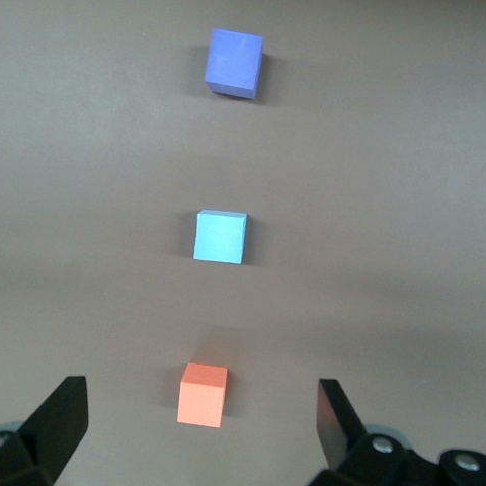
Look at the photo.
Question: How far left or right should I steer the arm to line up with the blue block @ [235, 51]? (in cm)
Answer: My estimate is 1.7 centimetres to the right.

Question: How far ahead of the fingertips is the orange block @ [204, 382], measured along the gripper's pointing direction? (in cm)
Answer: 36.7 centimetres in the pointing direction.

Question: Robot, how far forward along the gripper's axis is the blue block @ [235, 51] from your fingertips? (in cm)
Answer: The blue block @ [235, 51] is 32.5 centimetres ahead.

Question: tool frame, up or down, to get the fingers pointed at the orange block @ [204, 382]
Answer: The gripper should go down.

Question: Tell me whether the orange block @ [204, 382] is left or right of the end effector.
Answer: It's left for the orange block @ [204, 382].

